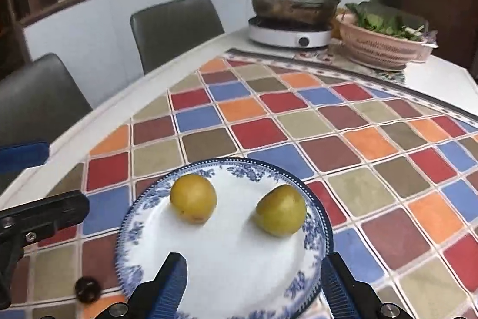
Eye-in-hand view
Quick check: width of the yellow pear at (192, 198)?
48 millimeters

Any idea how far the blue-and-white plate at (241, 277) is from the greener pear at (279, 210)?
71 millimeters

Estimate the greener pear at (279, 210)'s real width, not how big it looks in the image.
50 millimeters

Give an estimate of the distance between the dark fruit at (88, 288) and the yellow pear at (192, 198).
137 millimeters

